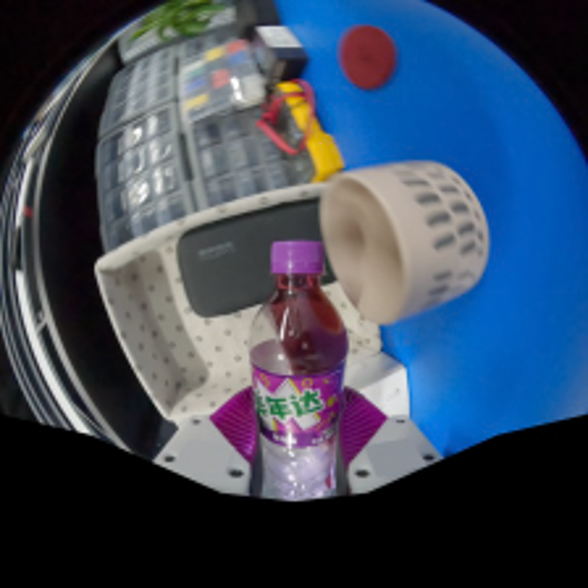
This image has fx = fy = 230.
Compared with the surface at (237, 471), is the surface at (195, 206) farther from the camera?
Yes
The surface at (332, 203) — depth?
About 0.146 metres
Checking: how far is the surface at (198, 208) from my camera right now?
About 0.309 metres
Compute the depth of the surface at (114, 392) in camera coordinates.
About 0.260 metres
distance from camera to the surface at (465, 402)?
About 0.159 metres
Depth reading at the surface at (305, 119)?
About 0.225 metres
